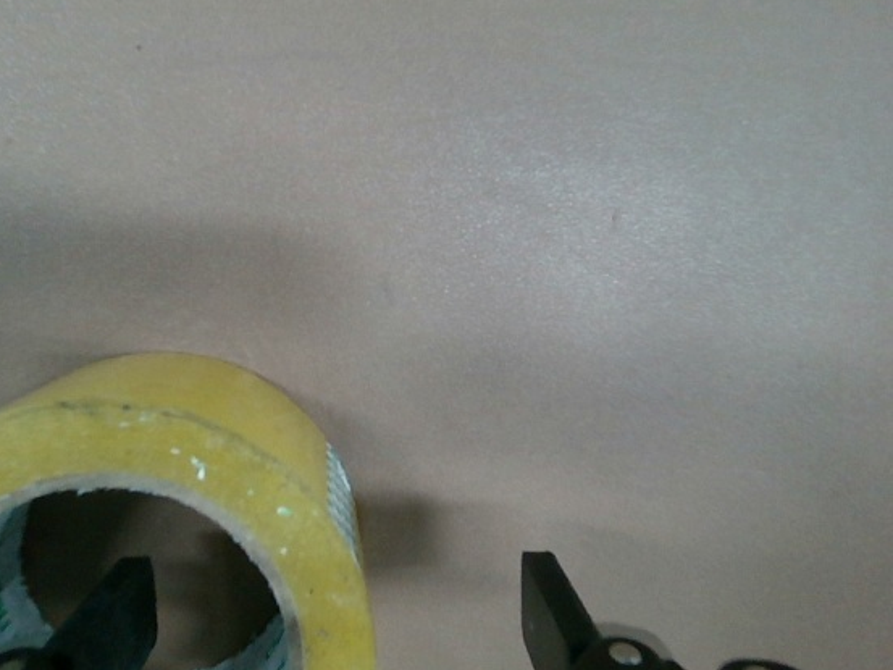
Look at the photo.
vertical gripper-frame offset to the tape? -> 4.9 centimetres up
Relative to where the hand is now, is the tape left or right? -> left
